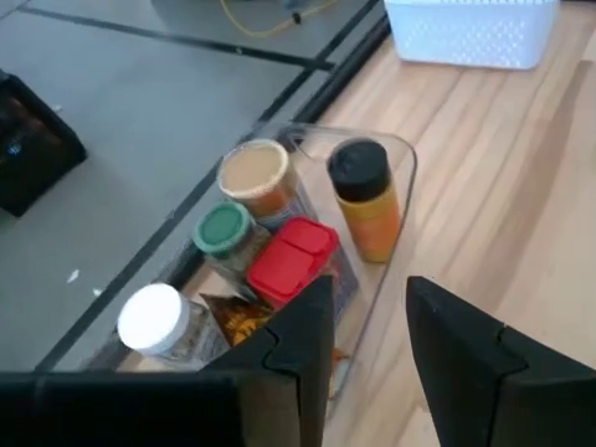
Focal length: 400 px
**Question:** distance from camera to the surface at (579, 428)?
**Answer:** About 0.04 meters.

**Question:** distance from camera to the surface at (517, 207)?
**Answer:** About 0.35 meters.

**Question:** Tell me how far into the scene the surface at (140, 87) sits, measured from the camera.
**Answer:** About 2.43 meters.

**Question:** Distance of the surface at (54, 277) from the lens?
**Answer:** About 1.73 meters.

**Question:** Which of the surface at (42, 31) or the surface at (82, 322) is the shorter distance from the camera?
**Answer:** The surface at (82, 322).

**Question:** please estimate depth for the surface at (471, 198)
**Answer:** About 0.37 meters.

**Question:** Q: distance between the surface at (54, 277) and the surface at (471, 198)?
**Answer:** About 1.80 meters.

